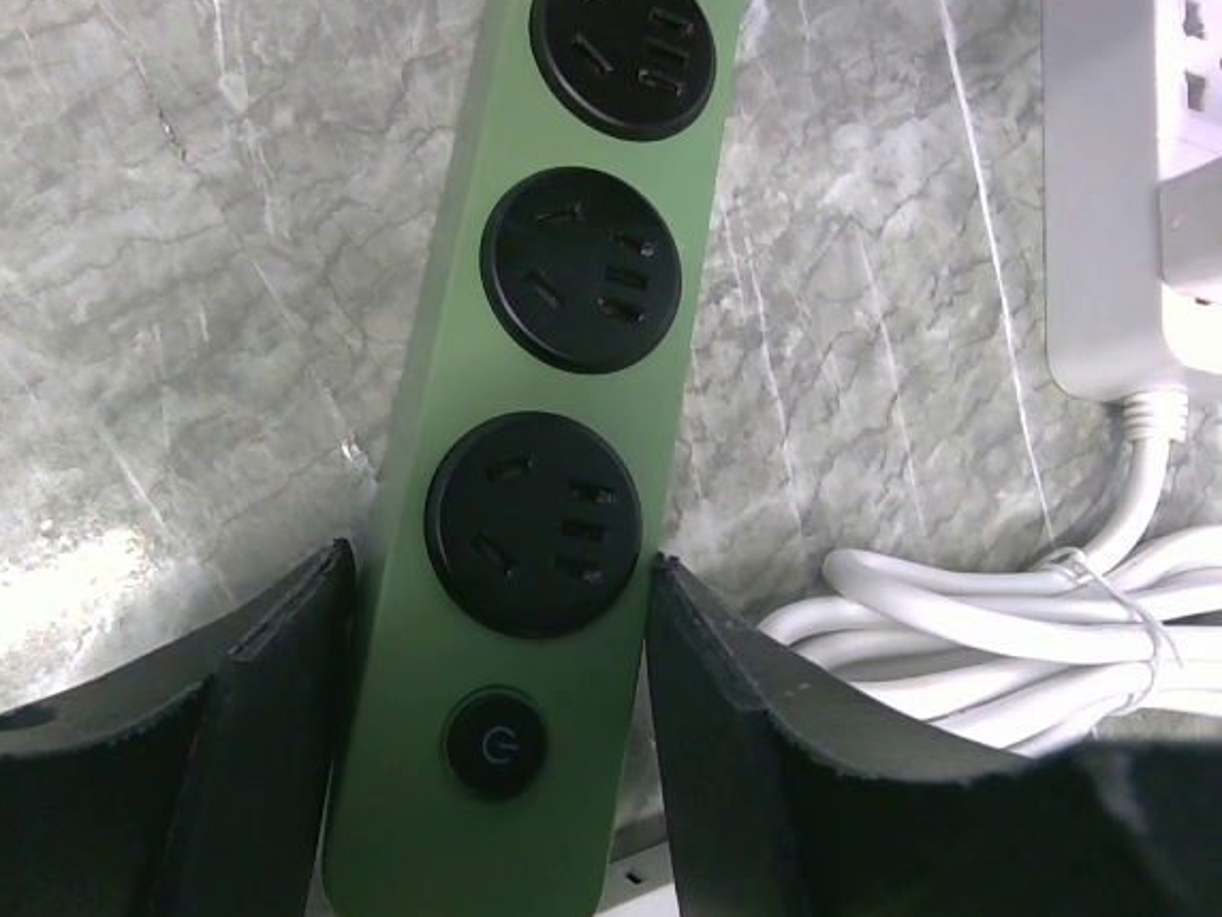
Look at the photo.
the round switch button vs the white power strip at (1133,24) closest = The round switch button
